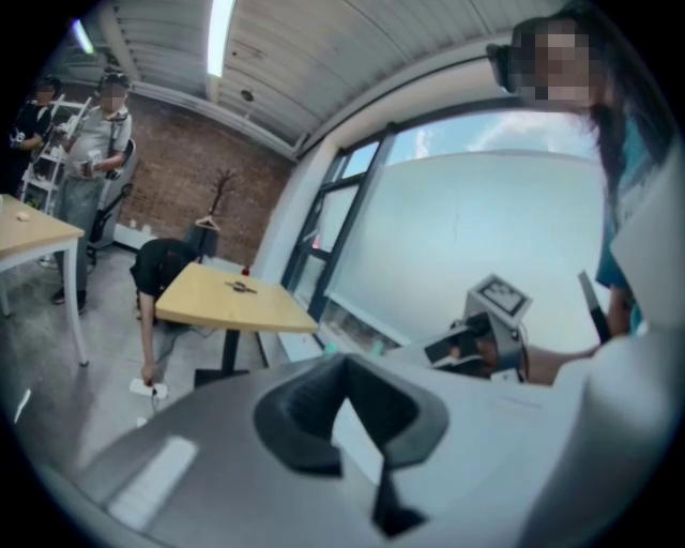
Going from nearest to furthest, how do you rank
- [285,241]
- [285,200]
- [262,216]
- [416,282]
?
[416,282]
[285,241]
[285,200]
[262,216]

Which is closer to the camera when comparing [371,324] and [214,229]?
[371,324]

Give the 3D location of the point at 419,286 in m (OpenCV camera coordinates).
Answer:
(0.426, 0.071, 0.873)

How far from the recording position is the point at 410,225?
1010mm

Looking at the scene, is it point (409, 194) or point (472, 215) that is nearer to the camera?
point (472, 215)

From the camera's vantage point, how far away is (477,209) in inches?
27.34

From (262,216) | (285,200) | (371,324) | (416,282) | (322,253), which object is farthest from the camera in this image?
(262,216)

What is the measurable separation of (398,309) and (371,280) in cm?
29.8

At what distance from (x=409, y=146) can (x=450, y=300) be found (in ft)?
4.499

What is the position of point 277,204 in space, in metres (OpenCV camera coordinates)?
(-1.255, -1.301, 2.780)

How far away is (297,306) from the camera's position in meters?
0.866

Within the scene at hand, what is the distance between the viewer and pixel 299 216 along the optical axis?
2035 millimetres

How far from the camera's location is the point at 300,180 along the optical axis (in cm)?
202.3

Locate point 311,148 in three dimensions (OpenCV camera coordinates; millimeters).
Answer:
(-555, -2155, 2328)

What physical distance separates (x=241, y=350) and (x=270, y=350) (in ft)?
1.107

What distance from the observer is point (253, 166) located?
93.64 inches

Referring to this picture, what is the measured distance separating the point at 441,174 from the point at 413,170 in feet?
0.865

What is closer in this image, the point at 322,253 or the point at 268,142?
the point at 322,253

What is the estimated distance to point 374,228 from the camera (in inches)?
49.55

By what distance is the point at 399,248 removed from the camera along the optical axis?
103.2 centimetres

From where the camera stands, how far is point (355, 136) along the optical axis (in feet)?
5.604

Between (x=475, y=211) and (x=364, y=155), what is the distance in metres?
1.585

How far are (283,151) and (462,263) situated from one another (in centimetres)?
325.9
